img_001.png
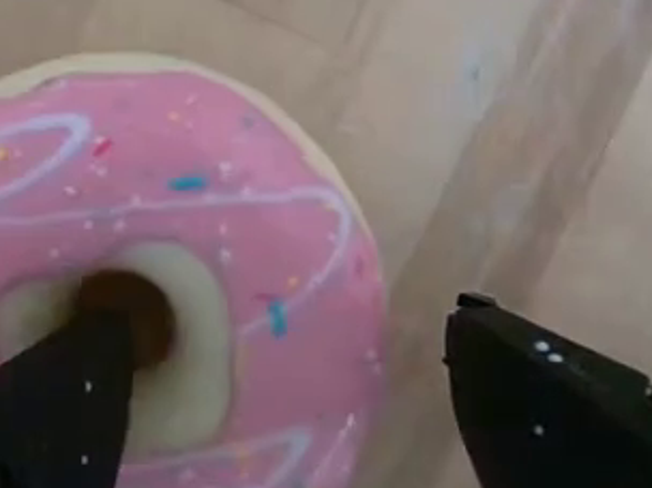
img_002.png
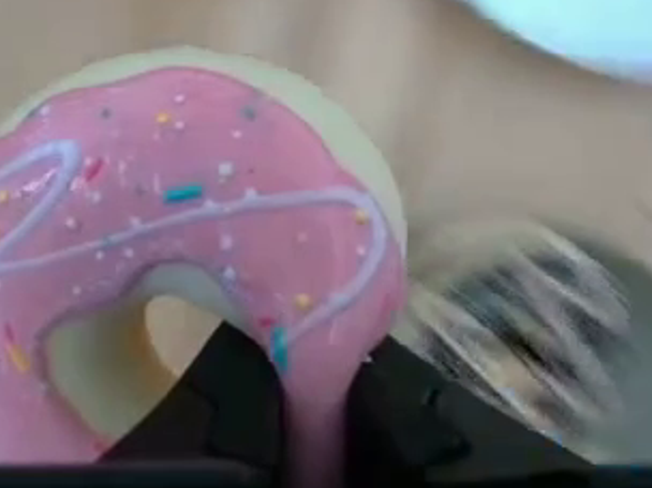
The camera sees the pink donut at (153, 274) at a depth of 3.4 in.
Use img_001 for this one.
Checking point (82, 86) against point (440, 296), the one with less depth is point (82, 86).
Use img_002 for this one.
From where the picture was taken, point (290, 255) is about 3.2 in away.
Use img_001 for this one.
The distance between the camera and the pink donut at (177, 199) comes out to 3.5 in.
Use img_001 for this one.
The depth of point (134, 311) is 3.8 in.
